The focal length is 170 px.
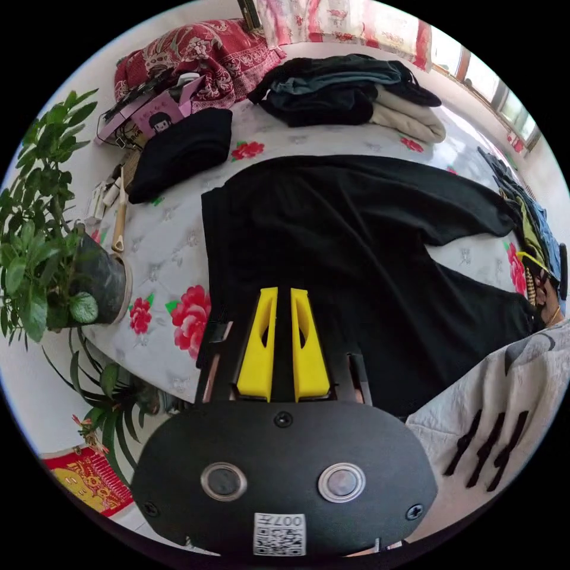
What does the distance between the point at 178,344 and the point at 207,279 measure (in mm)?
110

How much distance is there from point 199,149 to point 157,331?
1.075 ft

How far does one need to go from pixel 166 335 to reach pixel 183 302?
0.06m

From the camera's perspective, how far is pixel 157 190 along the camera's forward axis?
0.27 meters

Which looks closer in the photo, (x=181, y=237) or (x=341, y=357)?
(x=341, y=357)

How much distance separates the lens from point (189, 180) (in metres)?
0.28

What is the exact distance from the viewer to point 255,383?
6.2cm

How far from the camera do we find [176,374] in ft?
0.68

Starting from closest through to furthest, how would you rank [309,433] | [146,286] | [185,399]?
[309,433] → [185,399] → [146,286]

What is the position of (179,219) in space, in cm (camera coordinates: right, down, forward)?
(-20.0, -12.9, 25.8)

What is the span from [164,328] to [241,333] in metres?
0.23

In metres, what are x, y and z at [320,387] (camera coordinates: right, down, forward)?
(0.014, 0.040, 0.061)

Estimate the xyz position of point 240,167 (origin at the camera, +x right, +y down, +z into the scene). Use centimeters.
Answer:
(-9.1, -23.7, 26.8)

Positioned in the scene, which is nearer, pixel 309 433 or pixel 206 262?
pixel 309 433

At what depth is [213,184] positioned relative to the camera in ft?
0.87

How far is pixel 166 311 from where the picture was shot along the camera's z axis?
0.23 metres

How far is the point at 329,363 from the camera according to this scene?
71 mm

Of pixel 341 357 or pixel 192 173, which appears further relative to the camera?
pixel 192 173

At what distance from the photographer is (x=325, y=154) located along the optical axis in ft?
0.84

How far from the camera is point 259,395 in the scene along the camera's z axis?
60mm

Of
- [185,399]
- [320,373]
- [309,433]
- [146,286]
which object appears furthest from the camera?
[146,286]

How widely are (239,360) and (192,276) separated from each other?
0.21 meters

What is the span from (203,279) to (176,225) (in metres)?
0.13
